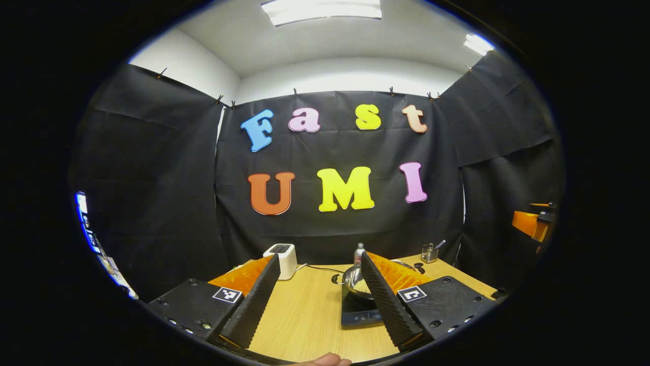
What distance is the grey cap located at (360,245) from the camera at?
Close to 26.8 in.

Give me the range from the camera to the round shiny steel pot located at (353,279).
I'd say 18.3 in.

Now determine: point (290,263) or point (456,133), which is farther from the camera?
Point (456,133) is the farther one.

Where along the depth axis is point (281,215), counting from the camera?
I'd say 38.2 in.

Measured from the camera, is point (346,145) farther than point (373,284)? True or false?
True

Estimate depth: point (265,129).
Roughly 41.6 in.

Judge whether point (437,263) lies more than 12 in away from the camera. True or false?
True

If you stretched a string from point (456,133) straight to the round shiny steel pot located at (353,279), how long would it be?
55.9 in

